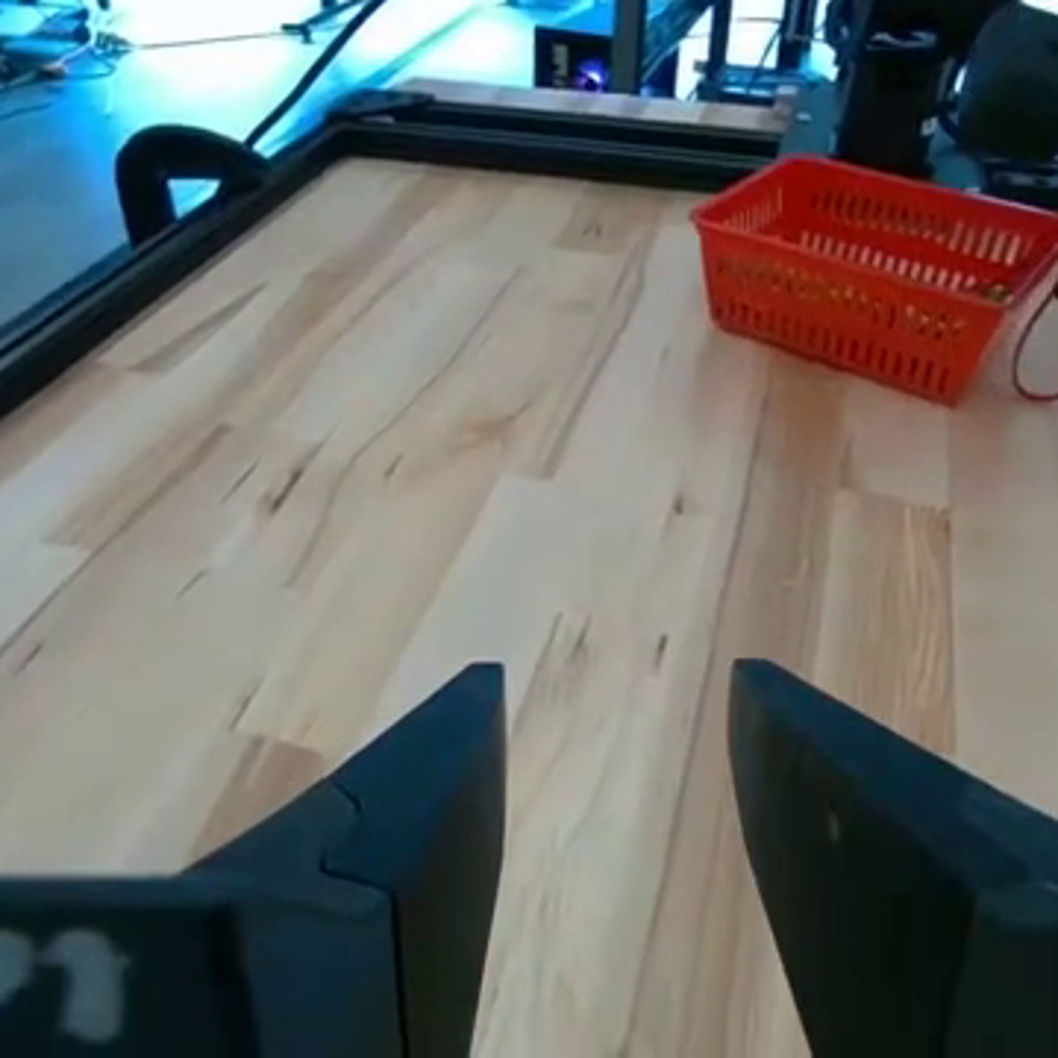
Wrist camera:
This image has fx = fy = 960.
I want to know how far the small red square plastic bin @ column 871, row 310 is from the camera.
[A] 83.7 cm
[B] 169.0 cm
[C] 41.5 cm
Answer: [C]
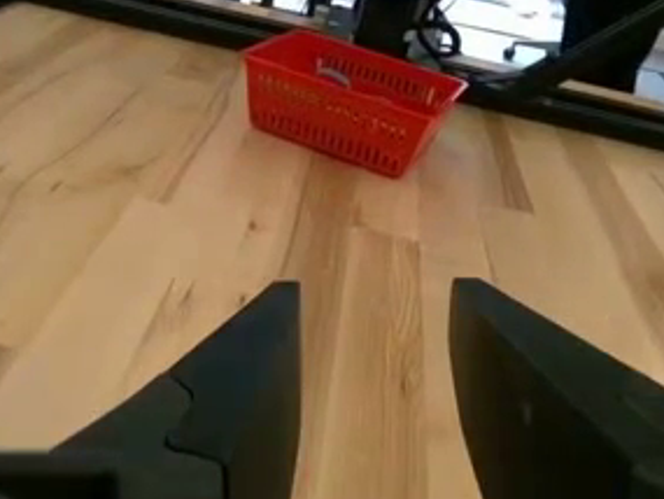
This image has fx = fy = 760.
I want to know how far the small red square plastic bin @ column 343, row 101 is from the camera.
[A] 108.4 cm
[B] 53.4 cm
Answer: [B]
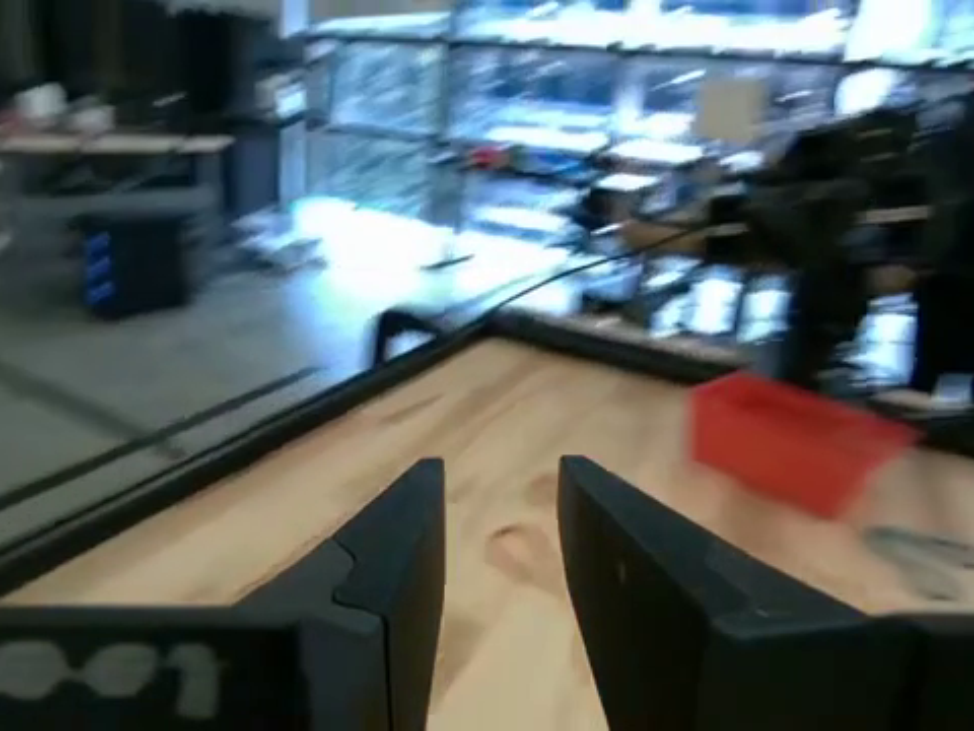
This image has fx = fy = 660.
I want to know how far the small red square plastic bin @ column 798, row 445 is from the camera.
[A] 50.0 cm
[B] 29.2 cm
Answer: [A]
